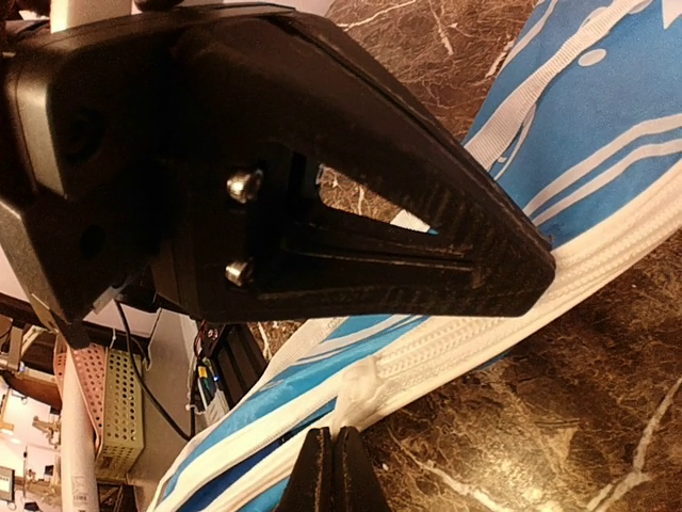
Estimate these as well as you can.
What's the front-to-back distance from the spot at <221, 133> to the spot at <232, 385>, relative to the camera? A rough figure will do. 309 mm farther.
Could you estimate how far the spot at <626, 392> is from the camera? A rough figure will do. The camera is 114 mm from the spot at <626, 392>.
Who's farther from the camera here, the spot at <408, 446> or the spot at <640, 294>? The spot at <408, 446> is further away.
